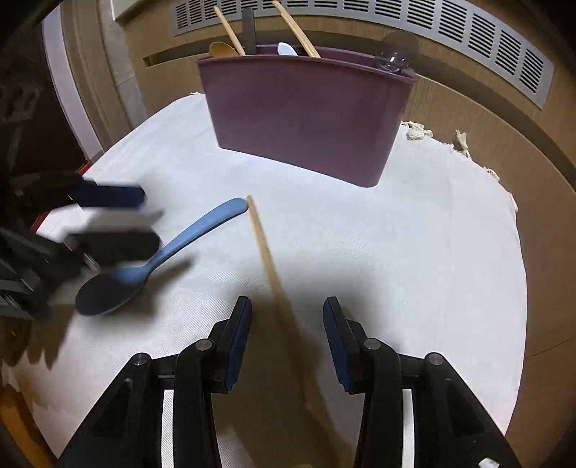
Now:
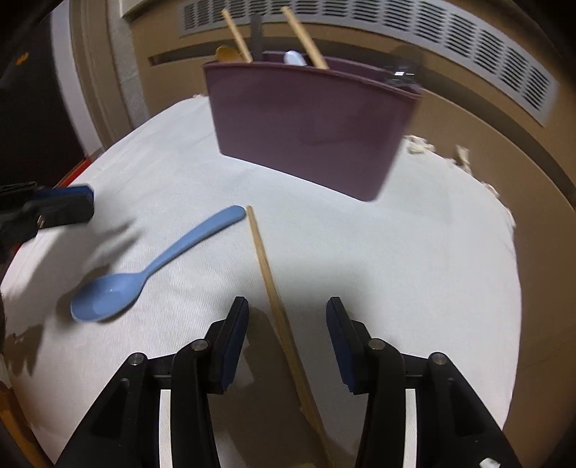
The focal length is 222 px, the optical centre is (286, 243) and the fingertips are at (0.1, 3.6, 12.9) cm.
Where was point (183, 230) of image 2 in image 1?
[185, 224]
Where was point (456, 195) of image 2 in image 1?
[456, 180]
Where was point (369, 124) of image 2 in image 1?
[365, 109]
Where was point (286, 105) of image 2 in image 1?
[281, 95]
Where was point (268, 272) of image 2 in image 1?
[271, 262]
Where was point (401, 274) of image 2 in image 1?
[404, 262]
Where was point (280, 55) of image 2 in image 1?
[273, 47]
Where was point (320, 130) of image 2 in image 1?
[316, 118]
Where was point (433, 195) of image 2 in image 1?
[434, 180]
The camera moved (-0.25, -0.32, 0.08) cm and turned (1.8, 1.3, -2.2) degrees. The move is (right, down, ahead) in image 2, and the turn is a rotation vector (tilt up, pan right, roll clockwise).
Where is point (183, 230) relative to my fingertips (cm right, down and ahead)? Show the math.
In image 1: (185, 224)
Lens distortion: small
Without the rotation = (185, 224) rotated by (-1.8, -1.3, 2.2) degrees = (180, 227)
Shift in x = 180 - 183 = -3 px, too small to triangulate
Depth by eye ≈ 16.2 cm
Right of the camera ≈ -8.2 cm
Down from the camera ≈ -1.0 cm
From the fingertips = (right, down, depth) - fingertips = (-8.2, -1.0, 16.2) - (0.1, 3.6, 12.9) = (-8.3, -4.6, 3.3) cm
Would the fingertips close on that exact spot? no
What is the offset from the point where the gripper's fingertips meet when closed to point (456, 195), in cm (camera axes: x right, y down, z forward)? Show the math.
In image 1: (456, 180)
Lens distortion: too large to triangulate
Depth by eye ≈ 19.8 cm
Right of the camera ≈ 19.7 cm
Down from the camera ≈ -5.6 cm
From the fingertips = (right, down, depth) - fingertips = (19.7, -5.6, 19.8) - (0.1, 3.6, 12.9) = (19.6, -9.2, 6.9) cm
Would the fingertips close on that exact spot? no
